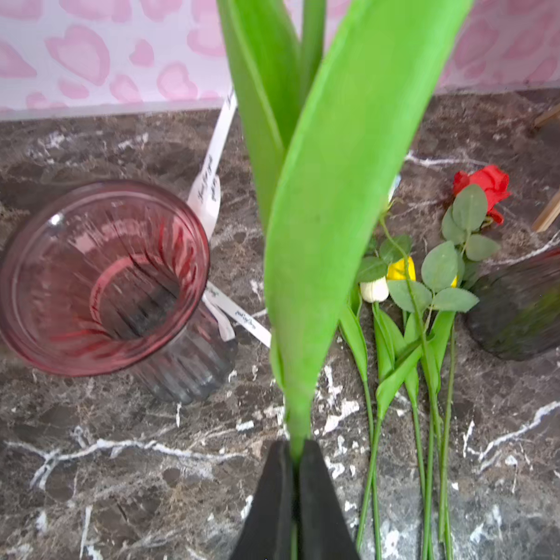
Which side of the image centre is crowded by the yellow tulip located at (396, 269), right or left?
right
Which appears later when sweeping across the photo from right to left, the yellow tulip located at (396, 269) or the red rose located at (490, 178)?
the yellow tulip
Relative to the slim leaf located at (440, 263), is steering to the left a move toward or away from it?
away from
